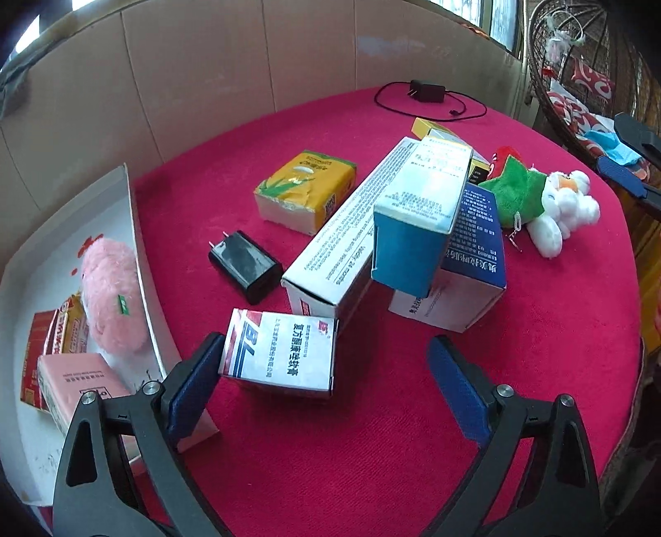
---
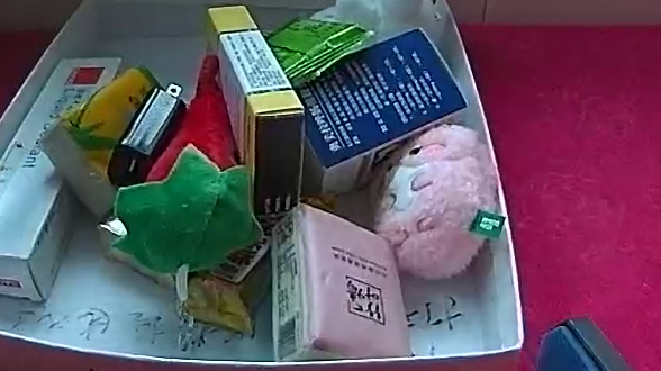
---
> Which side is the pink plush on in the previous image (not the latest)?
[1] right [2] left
[2] left
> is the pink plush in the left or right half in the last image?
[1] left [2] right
[2] right
